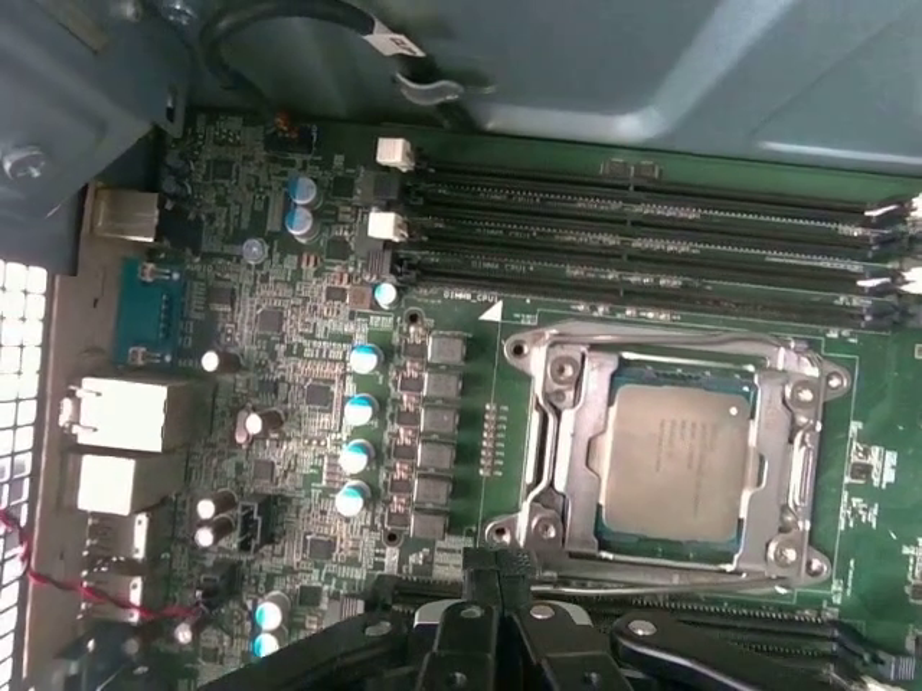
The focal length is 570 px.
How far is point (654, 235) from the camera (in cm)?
16.9
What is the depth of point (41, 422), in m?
0.14
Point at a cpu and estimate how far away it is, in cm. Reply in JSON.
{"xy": [676, 458], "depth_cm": 16.4}
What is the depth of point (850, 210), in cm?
16.8
